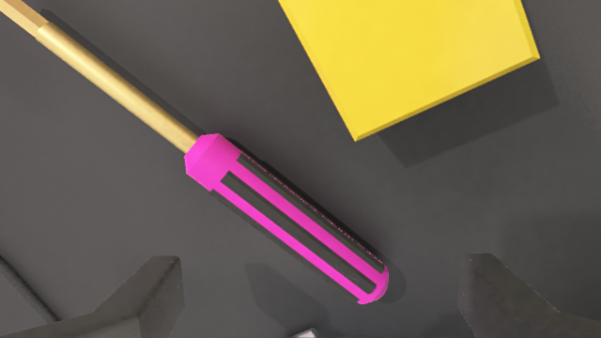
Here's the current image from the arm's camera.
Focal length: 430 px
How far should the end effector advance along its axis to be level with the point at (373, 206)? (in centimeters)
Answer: Still 1.8 centimeters.
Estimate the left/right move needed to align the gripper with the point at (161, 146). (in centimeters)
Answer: I'd say 4.2 centimeters left.
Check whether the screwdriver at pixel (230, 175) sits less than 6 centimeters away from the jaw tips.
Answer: Yes
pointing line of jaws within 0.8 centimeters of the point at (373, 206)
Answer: No
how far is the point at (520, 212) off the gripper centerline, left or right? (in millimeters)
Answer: My estimate is 51 millimeters right.
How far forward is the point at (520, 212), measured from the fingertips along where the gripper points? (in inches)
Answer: 0.6 inches more.
